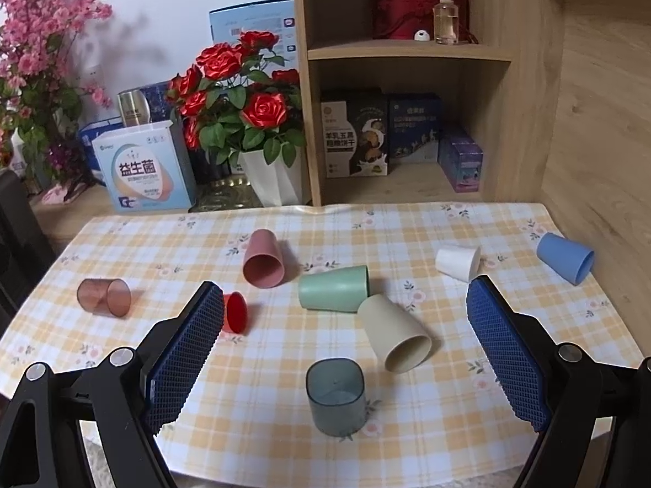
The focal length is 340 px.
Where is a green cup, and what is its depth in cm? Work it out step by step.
Position in the image: (334, 288)
Edges: (331, 270), (337, 312)
Size in pixels = √((337 - 331)² + (312 - 270)²) = 42 px
Actual size ≈ 6.6 cm
Depth = focal length · actual size / size in pixels = 340 · 6.6 / 42 = 53.4 cm
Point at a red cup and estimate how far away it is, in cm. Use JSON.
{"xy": [234, 312], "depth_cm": 48.0}
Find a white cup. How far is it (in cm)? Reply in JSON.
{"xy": [458, 261], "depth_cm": 53.6}
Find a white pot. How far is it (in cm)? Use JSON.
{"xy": [273, 175], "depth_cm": 73.2}
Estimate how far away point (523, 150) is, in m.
0.692
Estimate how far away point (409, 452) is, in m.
0.312
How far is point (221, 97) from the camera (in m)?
0.582
